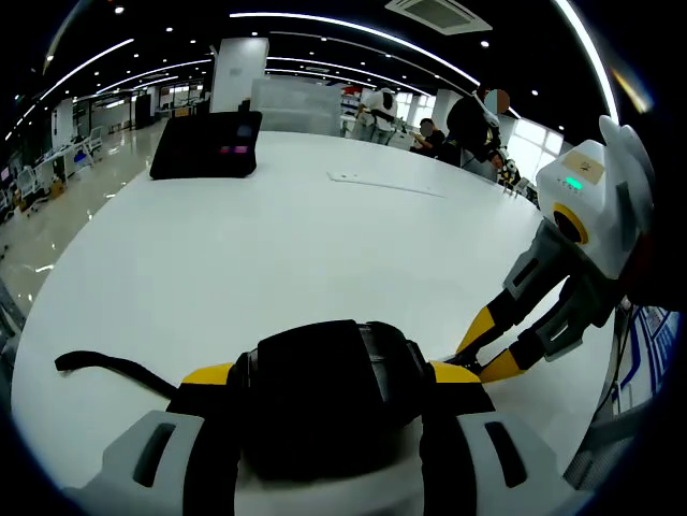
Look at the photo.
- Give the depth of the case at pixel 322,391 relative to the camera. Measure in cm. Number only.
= 6.4
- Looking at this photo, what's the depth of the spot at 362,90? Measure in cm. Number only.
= 499.7
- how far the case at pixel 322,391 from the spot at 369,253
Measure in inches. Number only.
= 8.4
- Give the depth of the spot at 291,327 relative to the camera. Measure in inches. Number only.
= 6.7
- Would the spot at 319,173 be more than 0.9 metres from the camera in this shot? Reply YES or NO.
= NO.
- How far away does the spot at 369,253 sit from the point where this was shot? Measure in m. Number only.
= 0.268
